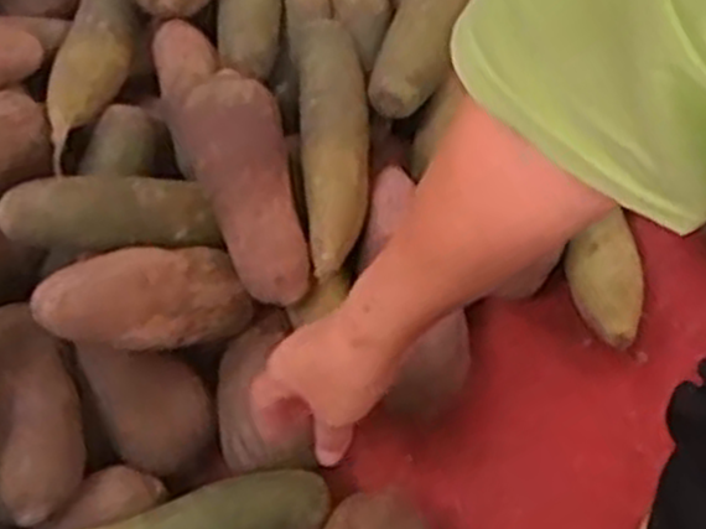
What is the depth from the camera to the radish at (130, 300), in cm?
68.5
